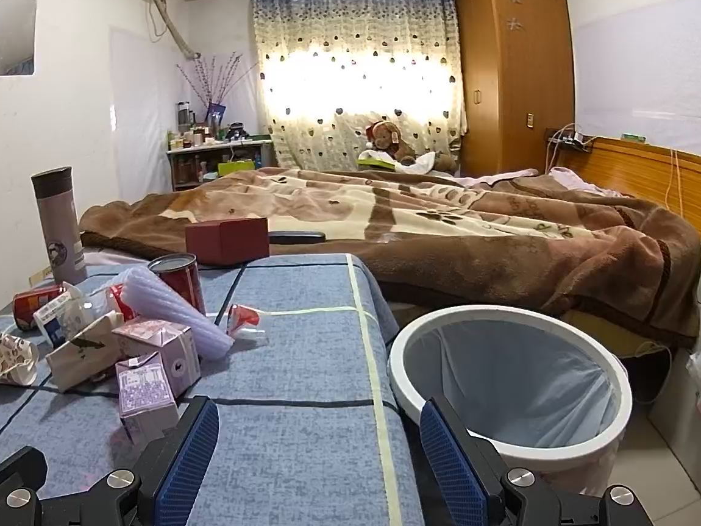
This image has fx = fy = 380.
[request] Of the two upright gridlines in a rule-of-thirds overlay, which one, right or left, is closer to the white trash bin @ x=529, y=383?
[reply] Right.
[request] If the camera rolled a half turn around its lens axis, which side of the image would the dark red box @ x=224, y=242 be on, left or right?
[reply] Right.
